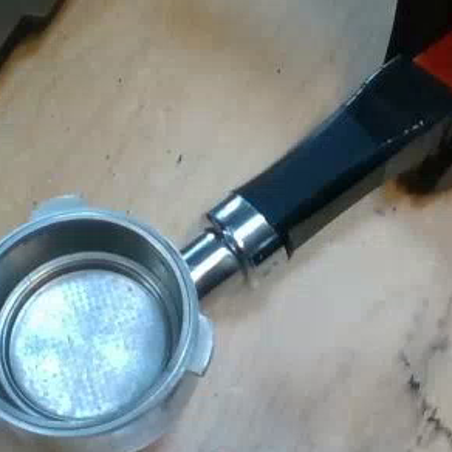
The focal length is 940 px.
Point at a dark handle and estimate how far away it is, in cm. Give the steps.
Location: (395, 121)
Opposite edges: (327, 120), (380, 183)
Size in pixels = sqrt((380 - 327)^2 + (183 - 120)^2) = 82 px
Real size: about 2.4 cm
Distance = focal length * real size / size in pixels = 940 * 2.4 / 82 = 27.5 cm
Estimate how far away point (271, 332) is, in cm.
28.3
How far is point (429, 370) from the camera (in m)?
0.279
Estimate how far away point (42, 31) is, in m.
0.347
